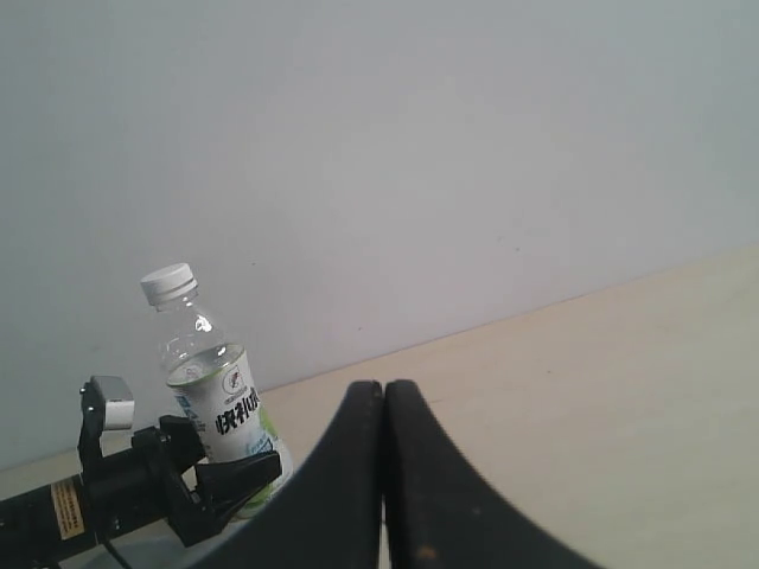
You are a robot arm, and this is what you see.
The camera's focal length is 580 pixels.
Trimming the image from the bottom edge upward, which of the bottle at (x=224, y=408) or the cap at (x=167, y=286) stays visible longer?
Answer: The cap
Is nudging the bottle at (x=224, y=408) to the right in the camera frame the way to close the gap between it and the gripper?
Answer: Yes
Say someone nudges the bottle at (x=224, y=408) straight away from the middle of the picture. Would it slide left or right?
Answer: Left
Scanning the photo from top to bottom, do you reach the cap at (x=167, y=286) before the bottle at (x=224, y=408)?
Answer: Yes
